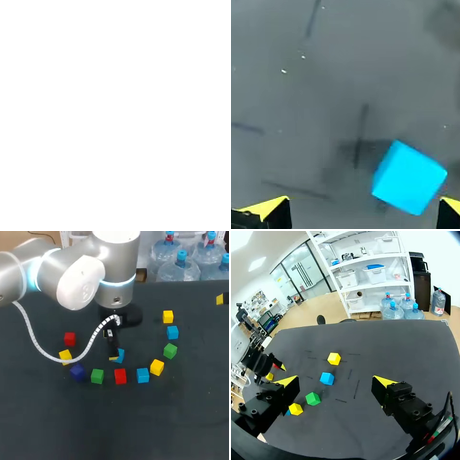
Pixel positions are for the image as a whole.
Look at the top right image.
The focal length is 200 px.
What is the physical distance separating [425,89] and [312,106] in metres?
0.074

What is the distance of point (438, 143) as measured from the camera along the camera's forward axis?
0.123m

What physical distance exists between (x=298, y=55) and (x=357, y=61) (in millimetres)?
41

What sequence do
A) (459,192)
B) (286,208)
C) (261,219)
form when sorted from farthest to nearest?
1. (459,192)
2. (286,208)
3. (261,219)

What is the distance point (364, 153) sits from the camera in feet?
0.426

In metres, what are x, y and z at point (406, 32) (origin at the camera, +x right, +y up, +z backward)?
(0.040, 0.056, -0.125)

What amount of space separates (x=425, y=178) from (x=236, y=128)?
137mm

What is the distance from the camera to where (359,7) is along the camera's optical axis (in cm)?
13.0

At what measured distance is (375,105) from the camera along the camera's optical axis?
129mm

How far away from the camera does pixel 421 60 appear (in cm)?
12.4

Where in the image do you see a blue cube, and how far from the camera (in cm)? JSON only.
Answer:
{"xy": [409, 177], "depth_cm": 9.5}

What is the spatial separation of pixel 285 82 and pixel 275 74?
1.1 cm

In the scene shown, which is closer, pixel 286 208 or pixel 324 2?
pixel 286 208

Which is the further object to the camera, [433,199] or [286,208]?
[433,199]

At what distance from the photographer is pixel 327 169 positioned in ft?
0.438

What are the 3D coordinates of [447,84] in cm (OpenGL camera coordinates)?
(6.7, 2.0, -12.2)

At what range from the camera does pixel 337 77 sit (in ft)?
0.433

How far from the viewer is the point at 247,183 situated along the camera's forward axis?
0.142 metres
